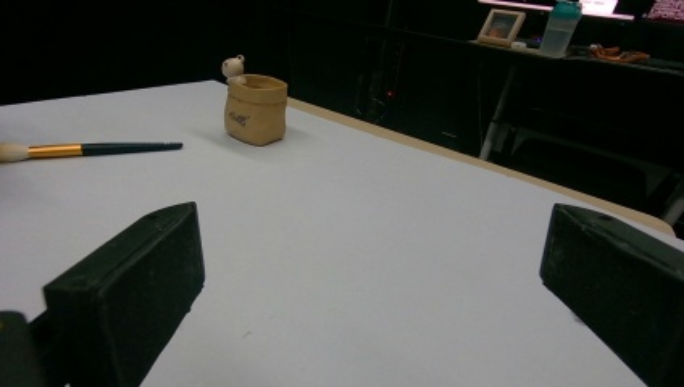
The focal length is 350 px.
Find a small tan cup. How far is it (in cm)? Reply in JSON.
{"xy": [257, 97], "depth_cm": 43.3}
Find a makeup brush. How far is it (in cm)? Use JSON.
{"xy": [95, 149], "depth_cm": 38.8}
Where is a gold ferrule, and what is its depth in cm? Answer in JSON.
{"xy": [65, 149], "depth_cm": 37.6}
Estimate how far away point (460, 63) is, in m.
1.80
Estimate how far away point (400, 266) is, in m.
0.29
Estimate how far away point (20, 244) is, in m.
0.26
